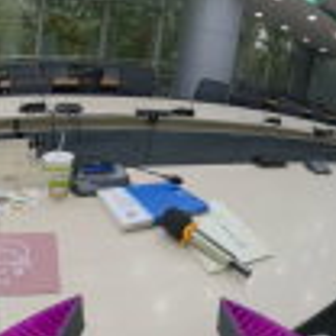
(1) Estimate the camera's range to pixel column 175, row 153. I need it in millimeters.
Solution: 3829 millimeters
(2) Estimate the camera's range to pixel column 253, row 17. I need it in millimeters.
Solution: 6736 millimeters
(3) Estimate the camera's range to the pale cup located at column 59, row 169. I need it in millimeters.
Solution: 775 millimeters
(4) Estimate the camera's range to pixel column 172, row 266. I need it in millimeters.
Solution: 627 millimeters
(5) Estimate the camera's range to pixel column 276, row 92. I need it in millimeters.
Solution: 8405 millimeters
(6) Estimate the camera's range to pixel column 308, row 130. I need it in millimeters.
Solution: 3127 millimeters
